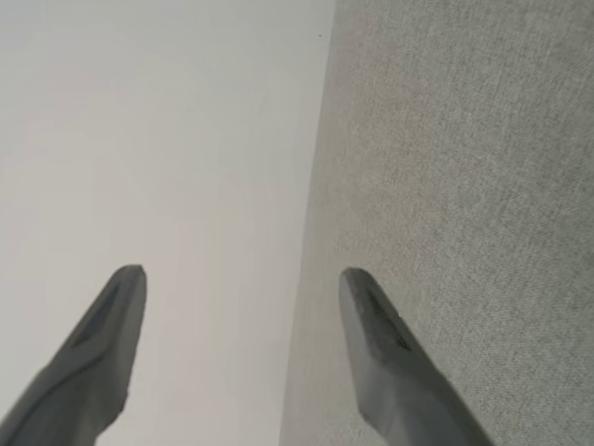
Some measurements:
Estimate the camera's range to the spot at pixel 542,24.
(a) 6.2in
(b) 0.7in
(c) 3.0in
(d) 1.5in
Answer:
a
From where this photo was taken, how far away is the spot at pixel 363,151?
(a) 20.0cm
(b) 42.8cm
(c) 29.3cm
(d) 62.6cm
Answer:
c
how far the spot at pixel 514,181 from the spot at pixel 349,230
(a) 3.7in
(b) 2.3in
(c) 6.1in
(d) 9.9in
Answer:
c
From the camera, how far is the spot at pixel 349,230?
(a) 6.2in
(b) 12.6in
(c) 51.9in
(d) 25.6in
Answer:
b
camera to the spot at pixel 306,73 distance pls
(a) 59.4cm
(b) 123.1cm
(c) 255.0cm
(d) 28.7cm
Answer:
a
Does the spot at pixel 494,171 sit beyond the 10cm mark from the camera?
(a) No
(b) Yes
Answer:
b
